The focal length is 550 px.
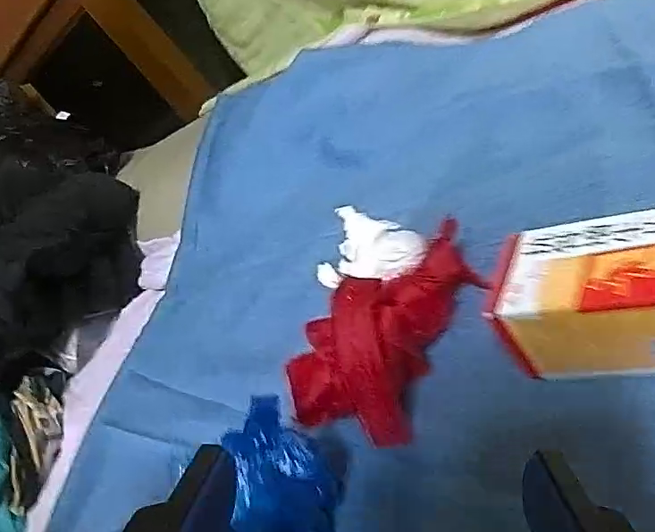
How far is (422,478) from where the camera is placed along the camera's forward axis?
229mm

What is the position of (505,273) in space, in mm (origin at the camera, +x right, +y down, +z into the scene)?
(72, 3, 215)

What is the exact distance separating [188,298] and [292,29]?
624 millimetres

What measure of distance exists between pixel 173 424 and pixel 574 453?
30.0cm

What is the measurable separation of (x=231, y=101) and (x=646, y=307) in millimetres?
611

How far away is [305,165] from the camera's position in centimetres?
56.7

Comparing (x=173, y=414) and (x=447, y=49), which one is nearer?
(x=173, y=414)

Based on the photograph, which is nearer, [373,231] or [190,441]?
[373,231]

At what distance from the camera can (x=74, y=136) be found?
0.90 meters

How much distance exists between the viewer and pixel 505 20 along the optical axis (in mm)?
588

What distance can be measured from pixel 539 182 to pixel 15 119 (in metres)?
0.99

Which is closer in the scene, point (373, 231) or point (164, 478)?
point (373, 231)

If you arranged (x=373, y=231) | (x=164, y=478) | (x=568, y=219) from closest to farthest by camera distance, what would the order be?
(x=568, y=219), (x=373, y=231), (x=164, y=478)

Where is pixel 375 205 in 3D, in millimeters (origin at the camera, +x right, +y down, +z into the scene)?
(38, -48, 434)

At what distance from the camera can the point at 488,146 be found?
1.273 feet

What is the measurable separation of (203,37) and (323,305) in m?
0.82

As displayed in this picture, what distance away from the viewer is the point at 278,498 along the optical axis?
21.6 cm

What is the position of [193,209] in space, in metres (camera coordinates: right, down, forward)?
(-0.161, -0.069, 0.644)

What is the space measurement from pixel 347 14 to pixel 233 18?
271 mm

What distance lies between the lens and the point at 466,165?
1.283 ft

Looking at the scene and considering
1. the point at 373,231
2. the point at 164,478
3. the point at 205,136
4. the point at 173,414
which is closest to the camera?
the point at 373,231

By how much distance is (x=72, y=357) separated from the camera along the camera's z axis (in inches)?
26.19

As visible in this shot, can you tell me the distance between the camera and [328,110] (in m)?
0.57
